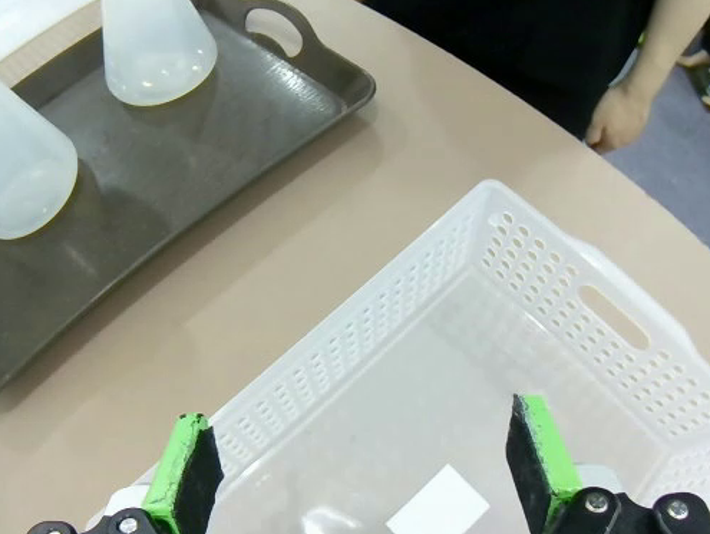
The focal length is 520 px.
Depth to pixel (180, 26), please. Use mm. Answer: 385
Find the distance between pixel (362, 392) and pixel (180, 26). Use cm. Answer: 32.3
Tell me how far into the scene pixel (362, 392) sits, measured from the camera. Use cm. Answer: 30.9
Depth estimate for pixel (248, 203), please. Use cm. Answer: 37.7
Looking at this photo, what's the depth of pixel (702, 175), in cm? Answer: 157.4
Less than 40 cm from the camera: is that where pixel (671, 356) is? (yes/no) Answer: Yes
